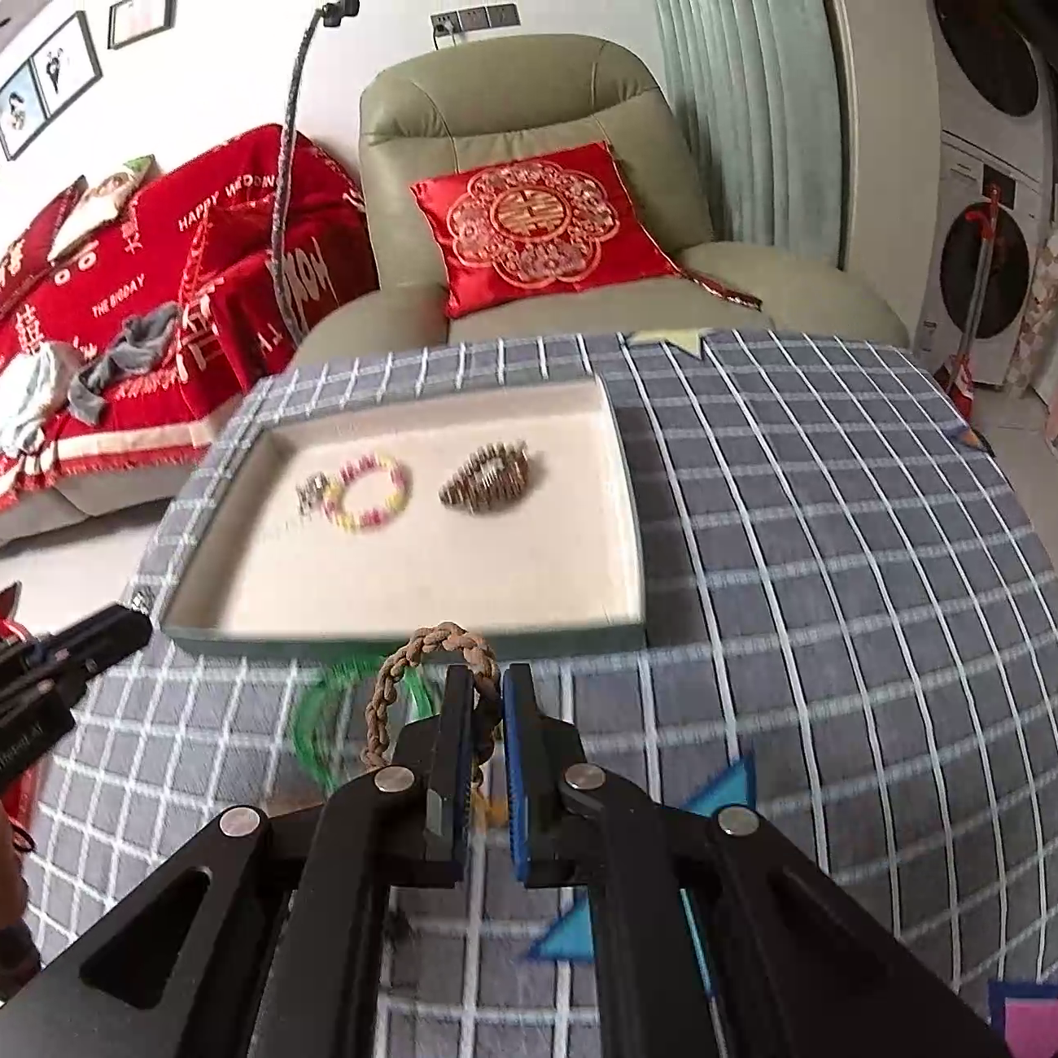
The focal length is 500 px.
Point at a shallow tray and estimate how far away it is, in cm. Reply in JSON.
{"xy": [544, 574], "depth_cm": 28.1}
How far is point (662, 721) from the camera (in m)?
0.217
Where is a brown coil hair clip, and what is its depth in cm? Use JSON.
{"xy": [494, 479], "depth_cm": 32.0}
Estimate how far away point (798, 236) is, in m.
0.698
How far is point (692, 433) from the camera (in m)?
0.336
